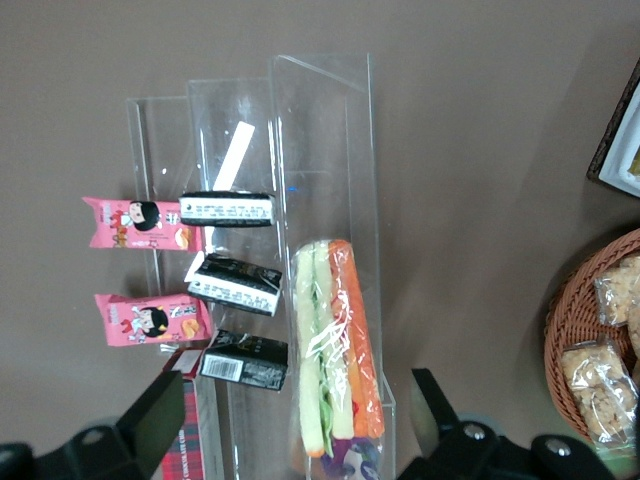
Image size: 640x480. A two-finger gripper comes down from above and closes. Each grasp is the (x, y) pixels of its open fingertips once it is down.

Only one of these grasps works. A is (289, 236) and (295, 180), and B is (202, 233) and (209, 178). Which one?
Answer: B

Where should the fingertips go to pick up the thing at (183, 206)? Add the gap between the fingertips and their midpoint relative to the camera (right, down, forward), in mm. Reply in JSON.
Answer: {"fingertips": [[234, 178], [234, 236]], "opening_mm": 50, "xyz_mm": [-79, -29, 338]}

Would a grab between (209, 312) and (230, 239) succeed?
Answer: Yes

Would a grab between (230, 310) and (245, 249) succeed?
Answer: Yes

